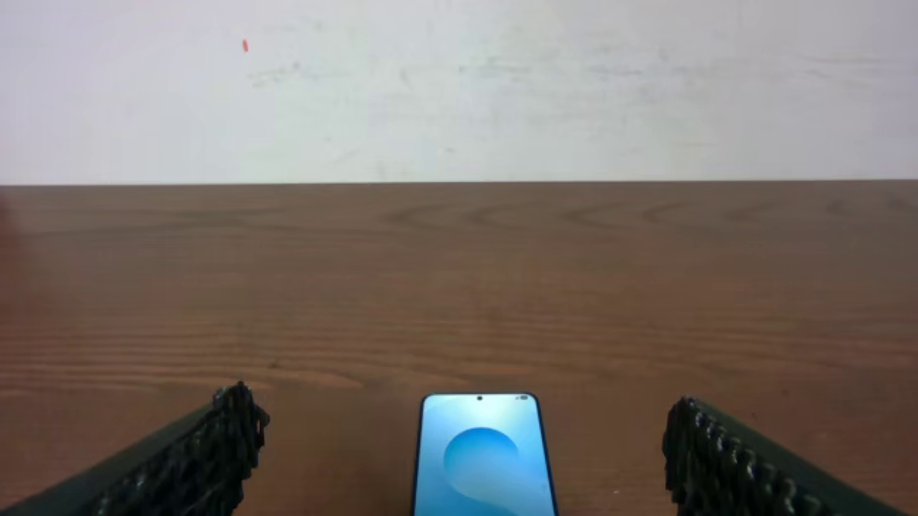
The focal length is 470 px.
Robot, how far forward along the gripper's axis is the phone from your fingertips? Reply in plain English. Estimated 0.110 meters.
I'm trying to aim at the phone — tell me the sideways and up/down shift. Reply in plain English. 0.011 meters right and 0.146 meters down to line up with the phone.
